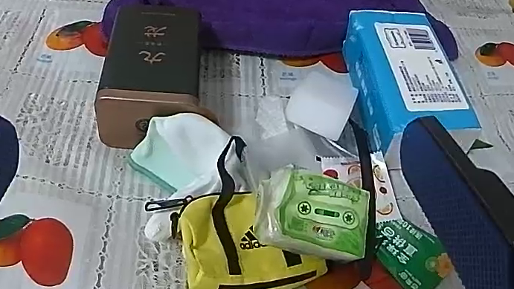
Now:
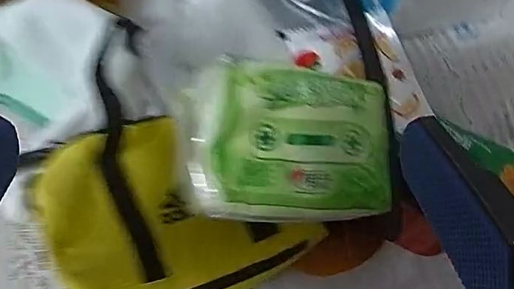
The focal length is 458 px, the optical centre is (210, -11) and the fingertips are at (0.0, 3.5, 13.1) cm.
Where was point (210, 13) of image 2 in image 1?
[280, 141]
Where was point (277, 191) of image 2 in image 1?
[307, 234]
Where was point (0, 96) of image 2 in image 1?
[139, 167]
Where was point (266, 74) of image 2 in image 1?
[310, 176]
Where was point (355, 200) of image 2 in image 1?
[346, 248]
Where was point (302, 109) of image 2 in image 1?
[325, 197]
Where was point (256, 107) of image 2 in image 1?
[302, 192]
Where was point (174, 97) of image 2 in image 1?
[258, 183]
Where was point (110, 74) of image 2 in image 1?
[225, 166]
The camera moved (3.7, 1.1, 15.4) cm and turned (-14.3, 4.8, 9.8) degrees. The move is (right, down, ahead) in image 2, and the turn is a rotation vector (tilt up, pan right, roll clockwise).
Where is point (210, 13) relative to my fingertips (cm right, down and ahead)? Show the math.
In image 1: (280, 141)
Lens distortion: too large to triangulate
Estimated depth ≈ 20.4 cm
Right of the camera = (x - centre x) · depth / focal length = (210 - 210) · 20.4 / 458 = 0.0 cm
Down from the camera = (y - centre y) · depth / focal length = (13 - (-11)) · 20.4 / 458 = 1.1 cm
From the fingertips = (right, down, depth) - fingertips = (0.0, 1.1, 20.4) - (0.0, 3.5, 13.1) = (0.0, -2.4, 7.3) cm
Would the fingertips close on that exact spot? no
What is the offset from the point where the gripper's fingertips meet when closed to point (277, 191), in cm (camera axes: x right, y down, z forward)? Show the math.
In image 1: (307, 234)
Lens distortion: too large to triangulate
Estimated depth ≈ 14.0 cm
Right of the camera ≈ 2.2 cm
Down from the camera ≈ 6.7 cm
From the fingertips = (right, down, depth) - fingertips = (2.2, 6.7, 14.0) - (0.0, 3.5, 13.1) = (2.2, 3.2, 0.9) cm
Would the fingertips close on that exact spot? no
